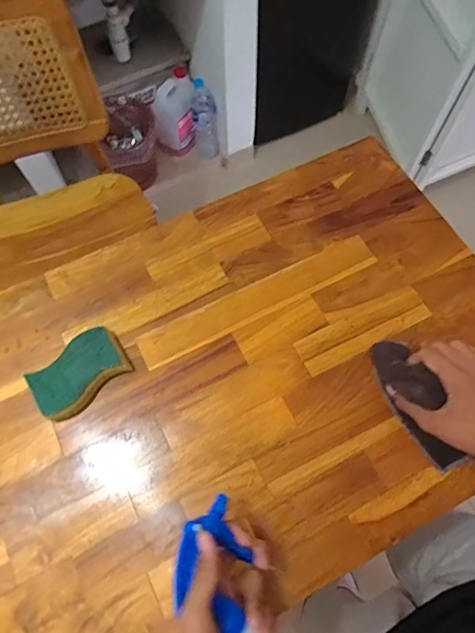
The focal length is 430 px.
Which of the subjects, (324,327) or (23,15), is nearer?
(324,327)

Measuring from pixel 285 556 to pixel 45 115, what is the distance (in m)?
0.857

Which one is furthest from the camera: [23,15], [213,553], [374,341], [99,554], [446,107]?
[446,107]

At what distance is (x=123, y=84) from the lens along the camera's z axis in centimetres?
164.8

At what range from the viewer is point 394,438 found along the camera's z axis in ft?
1.660

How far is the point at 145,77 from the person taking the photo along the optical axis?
5.378ft

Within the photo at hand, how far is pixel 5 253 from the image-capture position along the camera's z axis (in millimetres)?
932

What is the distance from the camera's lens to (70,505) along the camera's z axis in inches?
19.10

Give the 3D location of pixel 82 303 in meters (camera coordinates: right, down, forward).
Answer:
(-0.208, -0.017, 0.579)

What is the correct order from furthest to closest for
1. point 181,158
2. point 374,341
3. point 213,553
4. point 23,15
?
point 181,158, point 23,15, point 374,341, point 213,553

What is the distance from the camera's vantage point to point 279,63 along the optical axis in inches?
70.53

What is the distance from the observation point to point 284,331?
559 mm

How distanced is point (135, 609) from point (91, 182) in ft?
2.784

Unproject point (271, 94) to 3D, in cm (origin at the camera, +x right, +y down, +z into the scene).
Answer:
(15.0, -97.9, 189.3)

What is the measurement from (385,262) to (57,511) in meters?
0.517

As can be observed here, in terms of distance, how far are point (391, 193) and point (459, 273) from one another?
15.6 cm

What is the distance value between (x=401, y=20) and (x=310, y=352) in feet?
4.646

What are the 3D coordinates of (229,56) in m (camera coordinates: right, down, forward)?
(-0.024, -0.805, 1.332)

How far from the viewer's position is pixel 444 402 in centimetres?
47.0

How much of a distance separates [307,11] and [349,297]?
151.7 cm

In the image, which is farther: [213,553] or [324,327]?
[324,327]

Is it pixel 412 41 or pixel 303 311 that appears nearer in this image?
pixel 303 311

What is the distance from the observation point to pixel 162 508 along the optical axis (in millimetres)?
478
